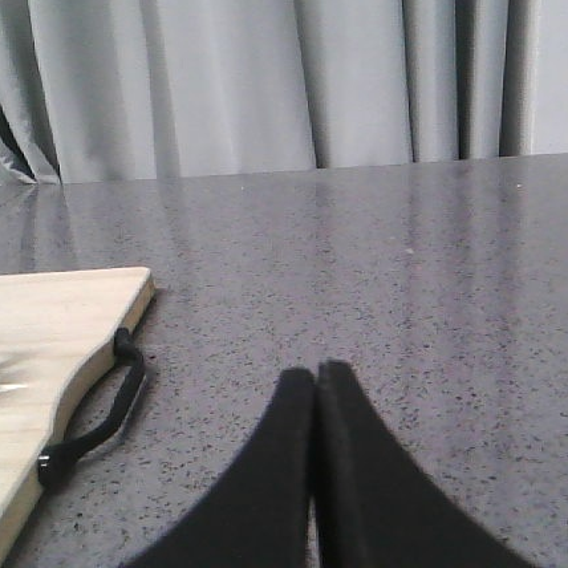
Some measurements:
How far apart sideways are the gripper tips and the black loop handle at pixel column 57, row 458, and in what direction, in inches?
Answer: Maybe 4 inches to the left.
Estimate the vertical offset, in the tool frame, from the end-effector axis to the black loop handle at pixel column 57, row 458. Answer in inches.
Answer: The gripper should go 4 inches down.
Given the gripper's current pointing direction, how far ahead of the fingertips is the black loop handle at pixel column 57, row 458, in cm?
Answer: Something like 11 centimetres.
